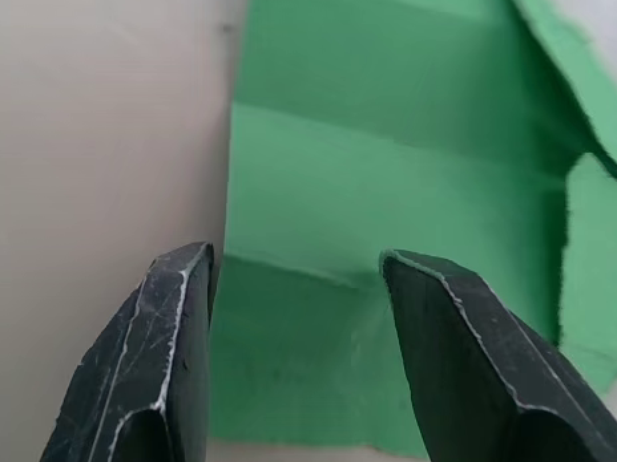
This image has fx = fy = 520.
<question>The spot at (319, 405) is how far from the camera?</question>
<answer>104 mm</answer>
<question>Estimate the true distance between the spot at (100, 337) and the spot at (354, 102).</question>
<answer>85 mm</answer>
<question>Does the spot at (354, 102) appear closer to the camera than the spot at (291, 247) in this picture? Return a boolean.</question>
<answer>False</answer>
